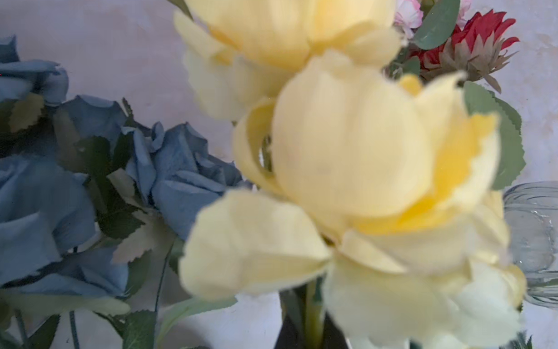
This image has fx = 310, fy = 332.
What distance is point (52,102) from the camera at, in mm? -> Approx. 173 millimeters
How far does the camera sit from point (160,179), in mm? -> Approx. 155 millimeters
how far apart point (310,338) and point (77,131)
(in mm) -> Approx. 160 millimeters
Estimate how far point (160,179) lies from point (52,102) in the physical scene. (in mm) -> Approx. 74 millimeters
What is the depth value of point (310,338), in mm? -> Approx. 79 millimeters
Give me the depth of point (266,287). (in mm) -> Approx. 69 millimeters
